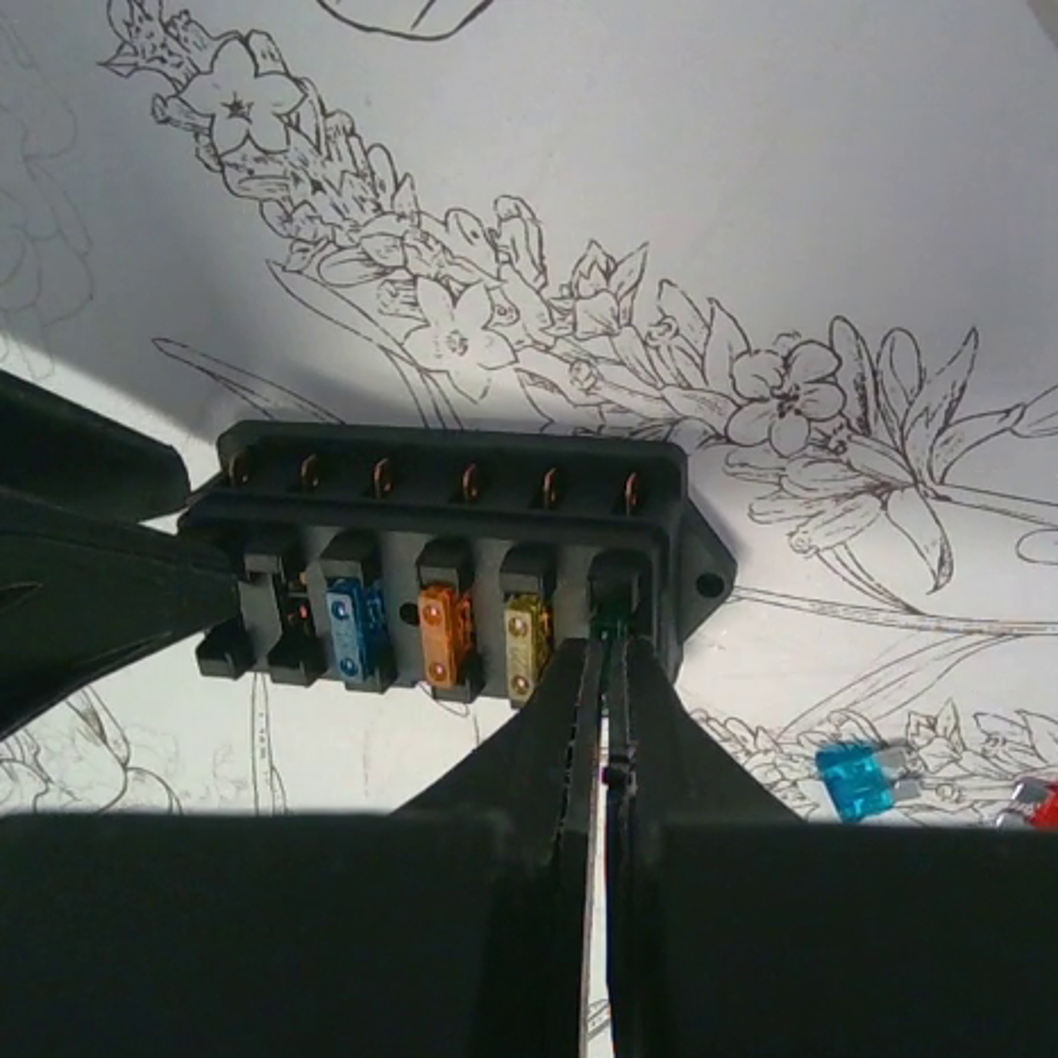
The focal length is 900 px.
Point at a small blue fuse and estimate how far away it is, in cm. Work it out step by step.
Location: (863, 777)
Opposite edges: (827, 790), (904, 762)
Apparent size = sqrt((904 - 827)**2 + (790 - 762)**2) = 82 px
True size ~ 1.8 cm
Depth = focal length * true size / apparent size = 900 * 1.8 / 82 = 19.8 cm
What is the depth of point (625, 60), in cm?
14.1
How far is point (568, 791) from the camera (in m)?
0.083
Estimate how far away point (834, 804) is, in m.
0.202
